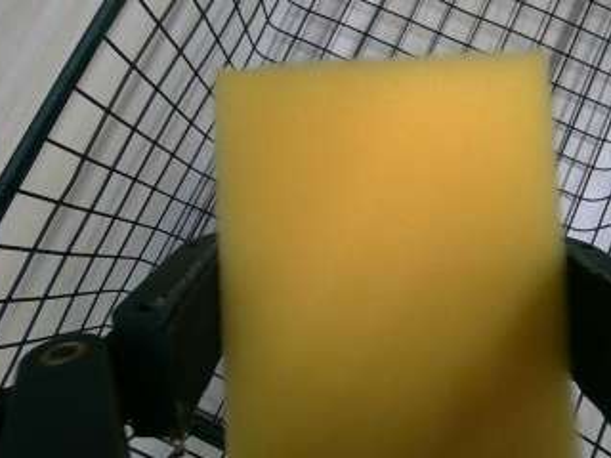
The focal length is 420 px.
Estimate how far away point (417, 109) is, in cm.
8.1
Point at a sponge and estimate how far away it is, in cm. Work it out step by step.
Location: (390, 258)
Edges: (219, 270), (563, 254)
Apparent span = √((563 - 219)² + (270 - 254)²) = 344 px
Actual span ≈ 6.8 cm
Depth = focal length × actual span / apparent span = 420 × 6.8 / 344 = 8.3 cm
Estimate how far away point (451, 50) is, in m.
0.166
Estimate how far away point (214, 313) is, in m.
0.081
